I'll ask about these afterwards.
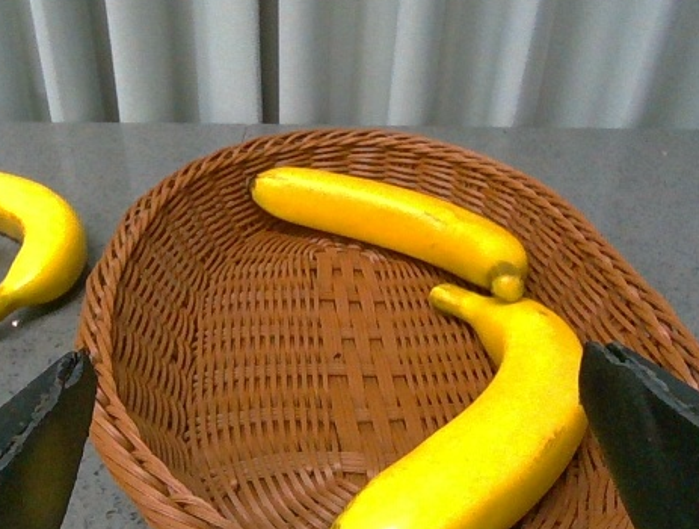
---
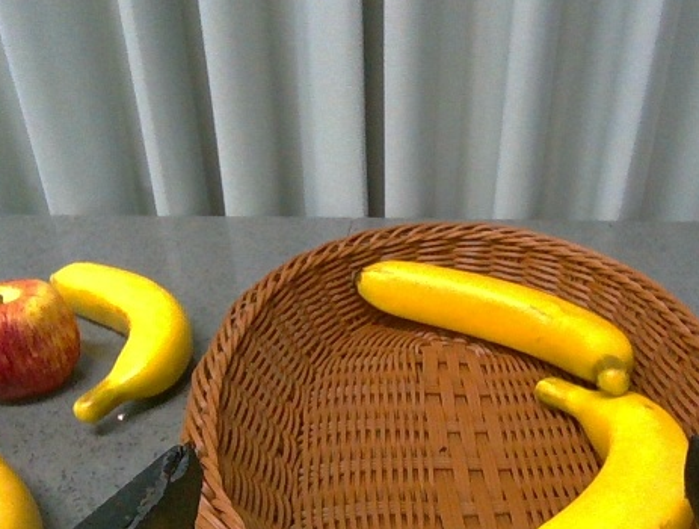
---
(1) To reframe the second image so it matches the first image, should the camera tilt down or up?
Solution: down
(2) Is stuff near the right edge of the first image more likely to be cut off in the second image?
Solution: yes
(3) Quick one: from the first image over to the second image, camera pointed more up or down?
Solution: up
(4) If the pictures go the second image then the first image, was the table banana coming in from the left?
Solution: no
